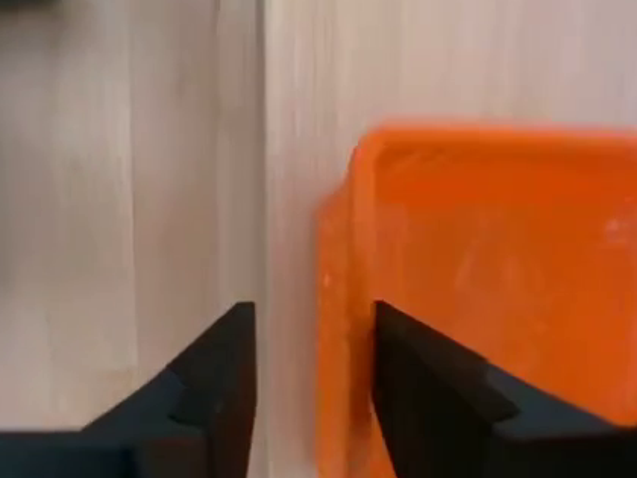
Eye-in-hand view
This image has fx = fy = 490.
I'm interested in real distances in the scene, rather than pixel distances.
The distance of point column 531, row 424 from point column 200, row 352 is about five centimetres.
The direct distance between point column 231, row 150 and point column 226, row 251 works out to six centimetres.
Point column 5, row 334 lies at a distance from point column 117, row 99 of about fourteen centimetres.
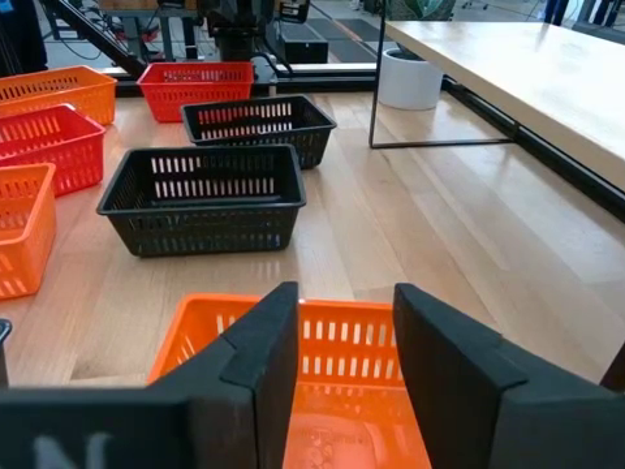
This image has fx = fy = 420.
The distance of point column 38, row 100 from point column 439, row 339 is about sixty-three centimetres.
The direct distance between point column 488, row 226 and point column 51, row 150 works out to forty-four centimetres.
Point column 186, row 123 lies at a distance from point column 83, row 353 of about twenty-nine centimetres.
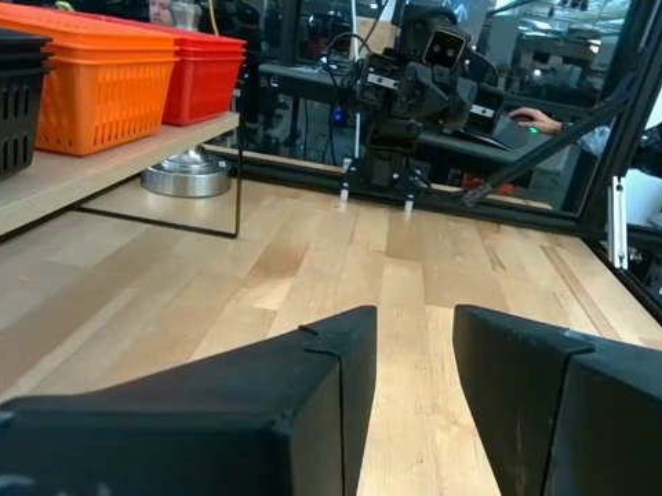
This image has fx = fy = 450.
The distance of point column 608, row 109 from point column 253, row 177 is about sixty-five centimetres.
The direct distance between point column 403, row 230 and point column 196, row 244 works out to thirty-two centimetres.
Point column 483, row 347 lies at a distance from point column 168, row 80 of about thirty-five centimetres.
